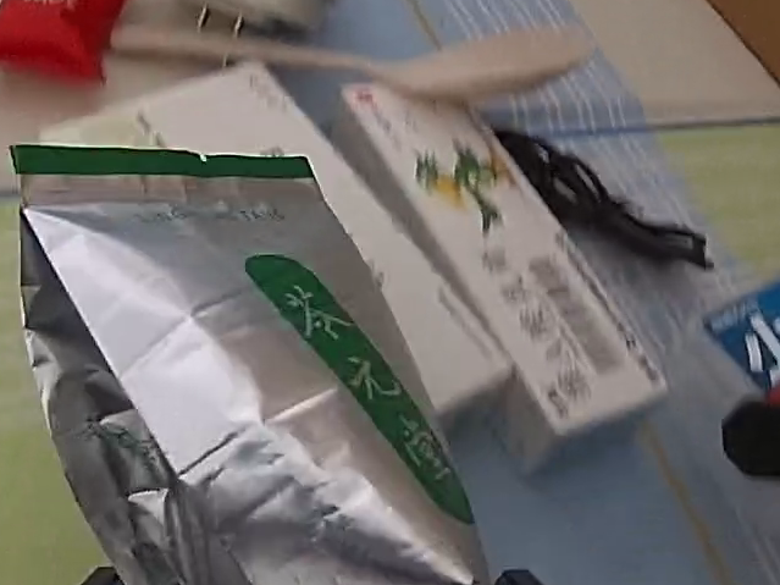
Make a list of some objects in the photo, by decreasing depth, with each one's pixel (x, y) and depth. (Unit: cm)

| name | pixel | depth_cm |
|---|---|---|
| black cable | [573, 191] | 28.1 |
| white box | [242, 109] | 24.8 |
| white box | [580, 366] | 22.1 |

